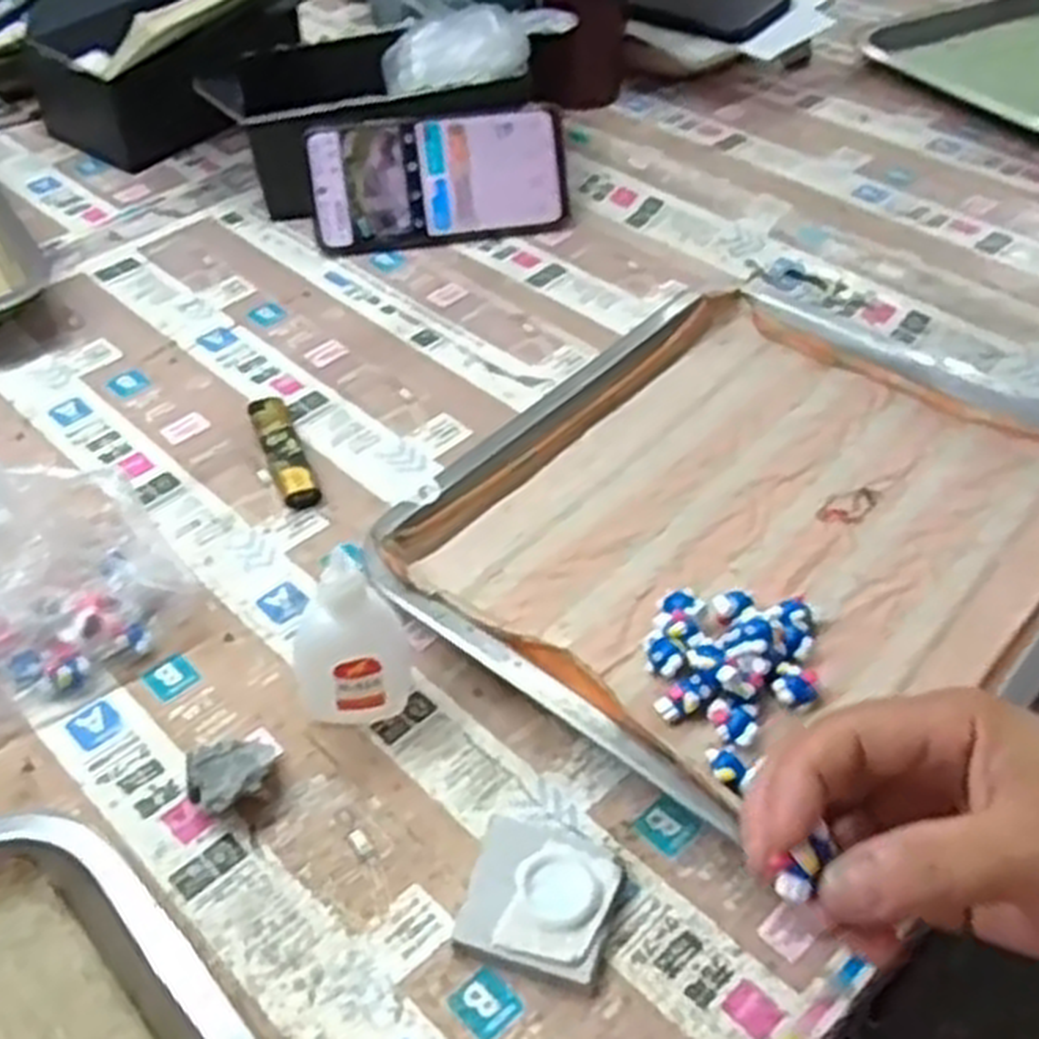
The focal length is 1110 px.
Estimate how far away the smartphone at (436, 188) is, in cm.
71.7
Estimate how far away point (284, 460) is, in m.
0.562
